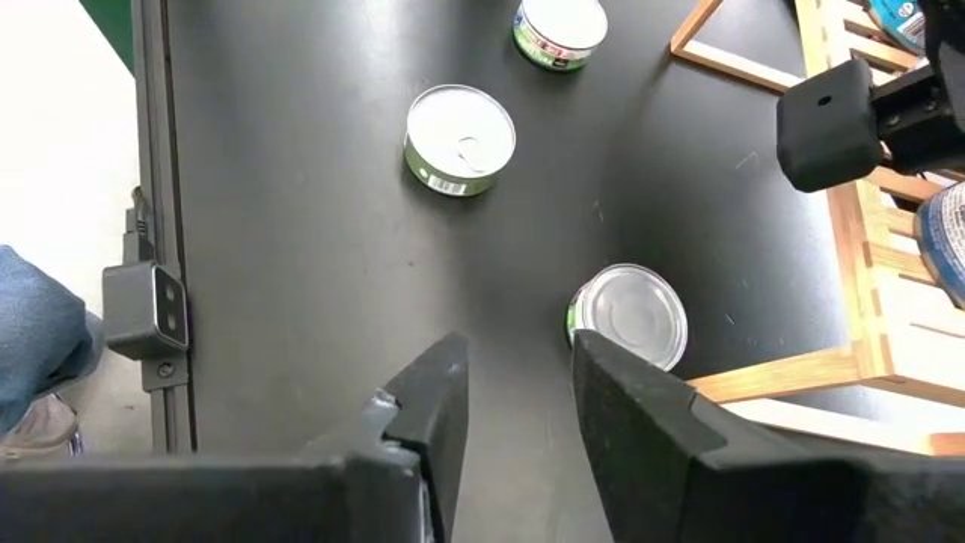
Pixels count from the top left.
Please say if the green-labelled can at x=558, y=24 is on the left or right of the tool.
Right.
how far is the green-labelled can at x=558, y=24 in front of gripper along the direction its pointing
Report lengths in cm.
Approximately 40.6 cm.
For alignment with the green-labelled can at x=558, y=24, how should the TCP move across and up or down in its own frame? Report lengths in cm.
Right: 6.2 cm, then up: 11.0 cm.
